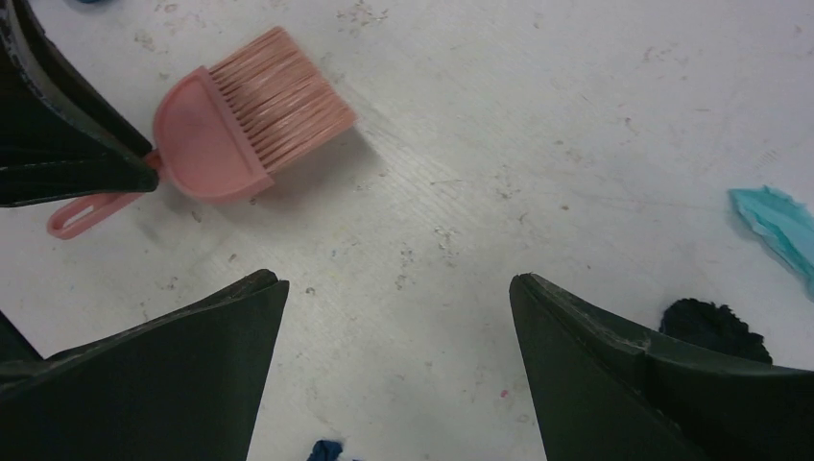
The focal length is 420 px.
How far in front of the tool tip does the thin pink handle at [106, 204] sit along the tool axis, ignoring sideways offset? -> 9.2 cm
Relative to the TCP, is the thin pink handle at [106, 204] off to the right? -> no
